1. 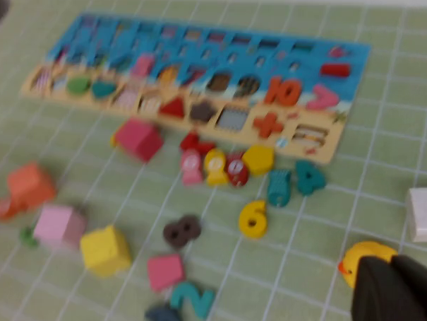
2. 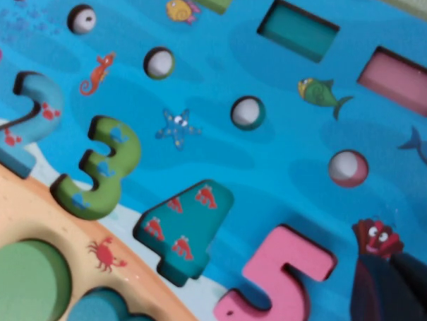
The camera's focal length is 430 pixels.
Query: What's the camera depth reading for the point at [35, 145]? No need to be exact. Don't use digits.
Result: Seven inches.
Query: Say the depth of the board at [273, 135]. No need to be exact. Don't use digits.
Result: Six inches.
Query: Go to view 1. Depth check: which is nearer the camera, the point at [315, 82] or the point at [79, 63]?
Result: The point at [315, 82].
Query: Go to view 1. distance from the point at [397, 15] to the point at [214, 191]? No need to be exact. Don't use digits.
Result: Thirteen inches.
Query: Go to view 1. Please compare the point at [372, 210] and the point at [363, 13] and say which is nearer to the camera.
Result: The point at [372, 210].
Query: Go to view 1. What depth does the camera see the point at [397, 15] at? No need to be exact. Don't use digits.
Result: Twenty-two inches.
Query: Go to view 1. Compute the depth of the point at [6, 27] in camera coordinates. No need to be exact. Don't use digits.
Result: Twenty-nine inches.
